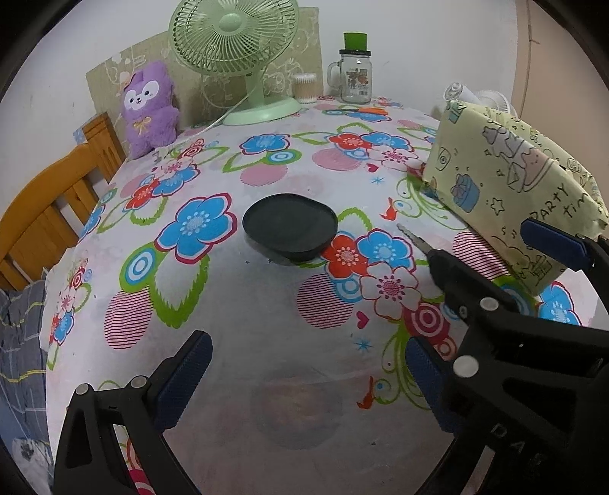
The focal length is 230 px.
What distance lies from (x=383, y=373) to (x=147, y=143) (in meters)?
0.55

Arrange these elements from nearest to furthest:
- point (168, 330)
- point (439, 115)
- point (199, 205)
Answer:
point (168, 330)
point (199, 205)
point (439, 115)

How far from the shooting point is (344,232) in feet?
0.58

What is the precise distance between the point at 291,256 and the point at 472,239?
15.5 cm

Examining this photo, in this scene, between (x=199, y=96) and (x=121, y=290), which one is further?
(x=199, y=96)

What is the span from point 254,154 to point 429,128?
322 millimetres

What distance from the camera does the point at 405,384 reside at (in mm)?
106

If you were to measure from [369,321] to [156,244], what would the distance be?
19.4 cm

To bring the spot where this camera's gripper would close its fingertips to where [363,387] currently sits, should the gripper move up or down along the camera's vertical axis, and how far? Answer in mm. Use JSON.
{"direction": "down", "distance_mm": 29}

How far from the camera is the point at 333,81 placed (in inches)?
19.11

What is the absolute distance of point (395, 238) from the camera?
0.17 m

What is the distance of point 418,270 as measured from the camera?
0.15 m

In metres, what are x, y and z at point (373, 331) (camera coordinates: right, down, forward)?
(0.038, 0.037, 0.128)

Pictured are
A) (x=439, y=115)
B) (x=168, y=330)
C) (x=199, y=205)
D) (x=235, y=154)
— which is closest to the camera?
(x=168, y=330)

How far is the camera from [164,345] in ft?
0.42

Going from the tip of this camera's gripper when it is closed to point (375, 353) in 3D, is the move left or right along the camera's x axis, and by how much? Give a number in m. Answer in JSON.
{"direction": "right", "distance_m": 0.038}

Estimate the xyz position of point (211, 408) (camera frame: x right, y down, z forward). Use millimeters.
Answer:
(-53, 78, 104)

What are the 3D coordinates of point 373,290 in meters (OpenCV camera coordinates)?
(0.042, 0.015, 0.143)

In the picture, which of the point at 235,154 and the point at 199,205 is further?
the point at 235,154

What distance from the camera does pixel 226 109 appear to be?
45.4cm

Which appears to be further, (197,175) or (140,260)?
(197,175)

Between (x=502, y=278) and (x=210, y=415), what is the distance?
224 mm

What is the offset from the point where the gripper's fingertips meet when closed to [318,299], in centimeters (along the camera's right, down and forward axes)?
(0.7, -1.4, 1.3)

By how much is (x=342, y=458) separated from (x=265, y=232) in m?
0.15

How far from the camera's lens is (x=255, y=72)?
335mm

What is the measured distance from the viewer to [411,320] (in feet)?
0.42

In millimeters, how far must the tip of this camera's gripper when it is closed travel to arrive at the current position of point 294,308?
15
